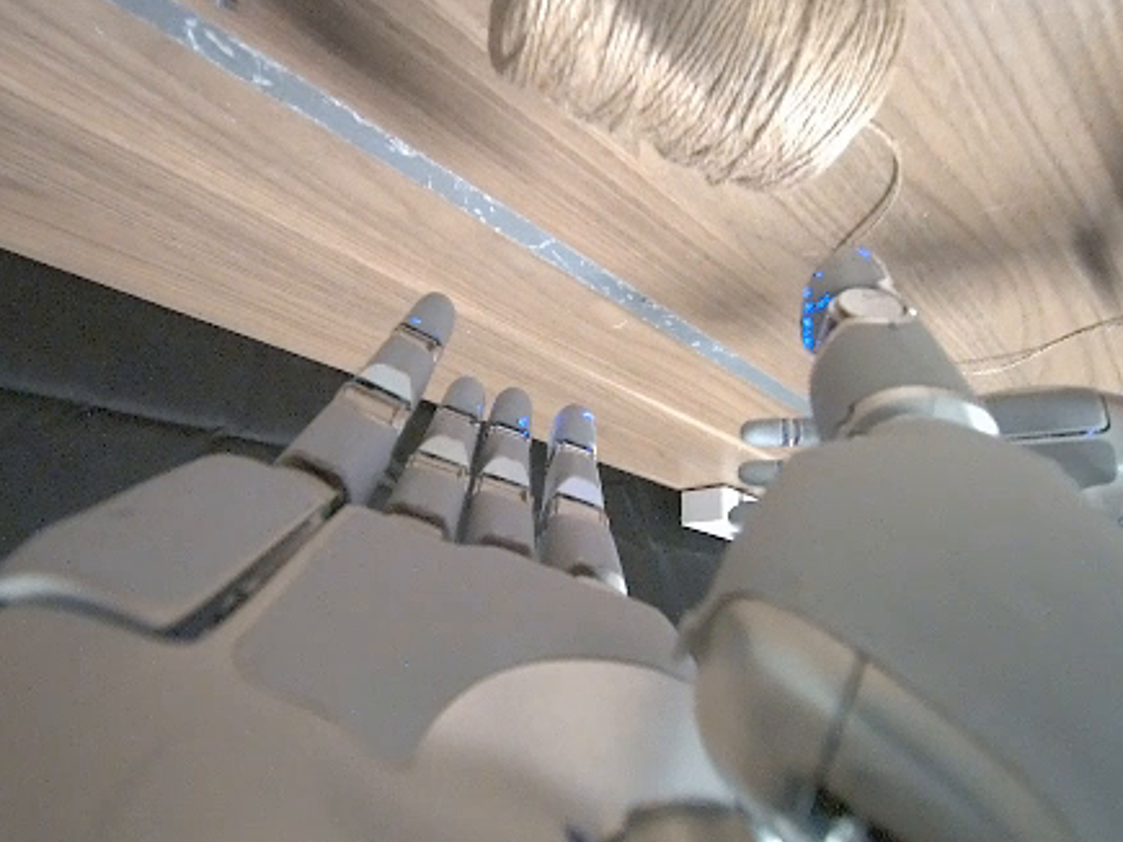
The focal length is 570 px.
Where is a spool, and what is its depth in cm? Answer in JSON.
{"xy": [708, 37], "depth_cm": 14.3}
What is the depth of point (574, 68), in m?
0.149
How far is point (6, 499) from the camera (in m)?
0.353
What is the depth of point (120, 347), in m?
0.404
